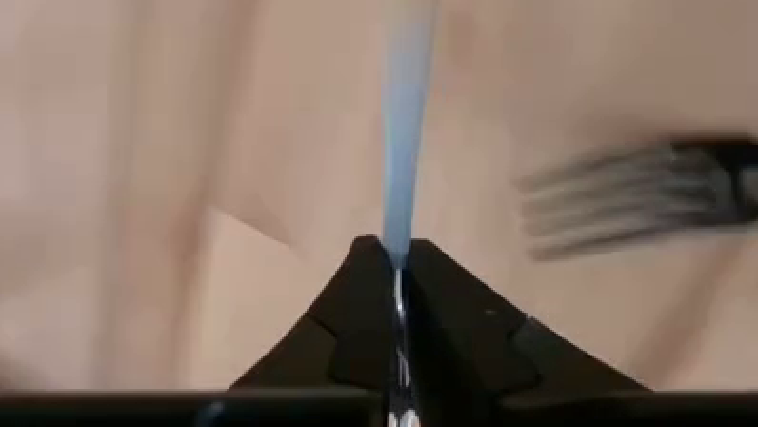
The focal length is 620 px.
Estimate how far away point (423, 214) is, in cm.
16.7
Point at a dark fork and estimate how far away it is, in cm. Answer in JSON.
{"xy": [656, 193], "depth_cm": 13.8}
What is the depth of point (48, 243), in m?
0.247
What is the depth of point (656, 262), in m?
0.143
